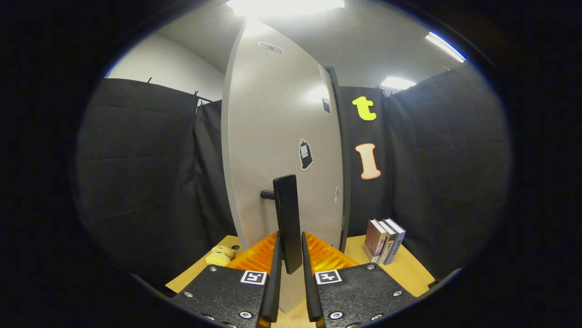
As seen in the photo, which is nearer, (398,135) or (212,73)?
(398,135)

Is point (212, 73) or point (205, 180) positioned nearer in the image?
point (205, 180)

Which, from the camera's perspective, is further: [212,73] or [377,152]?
[212,73]

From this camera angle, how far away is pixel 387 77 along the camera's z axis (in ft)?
6.19

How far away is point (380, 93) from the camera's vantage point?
45.06 inches

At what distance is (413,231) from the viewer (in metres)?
0.76

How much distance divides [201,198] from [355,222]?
4.140ft

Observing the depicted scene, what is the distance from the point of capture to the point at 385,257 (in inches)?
18.55

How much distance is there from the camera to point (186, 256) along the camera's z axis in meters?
0.72

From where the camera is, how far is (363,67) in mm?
1785

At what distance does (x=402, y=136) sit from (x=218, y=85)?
8.240 feet

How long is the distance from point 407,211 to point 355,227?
0.46 meters

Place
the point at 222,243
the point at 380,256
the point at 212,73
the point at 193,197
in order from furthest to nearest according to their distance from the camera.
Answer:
the point at 212,73 > the point at 193,197 > the point at 222,243 > the point at 380,256

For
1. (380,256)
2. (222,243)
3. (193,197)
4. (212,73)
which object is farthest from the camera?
(212,73)

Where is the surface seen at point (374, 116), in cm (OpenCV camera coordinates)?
(72.3, -55.8, 113.6)

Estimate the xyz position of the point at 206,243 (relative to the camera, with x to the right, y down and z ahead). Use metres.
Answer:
(-0.727, 0.686, 0.920)

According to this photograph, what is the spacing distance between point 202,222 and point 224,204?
0.29 m

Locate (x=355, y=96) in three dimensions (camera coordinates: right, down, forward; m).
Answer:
(0.569, -0.789, 1.163)

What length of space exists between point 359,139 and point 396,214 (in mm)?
793

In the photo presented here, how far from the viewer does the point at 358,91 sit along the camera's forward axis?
1.17 metres

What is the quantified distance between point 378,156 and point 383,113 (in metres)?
0.49

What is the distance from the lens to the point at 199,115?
112.6 cm

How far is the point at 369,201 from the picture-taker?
1080 millimetres
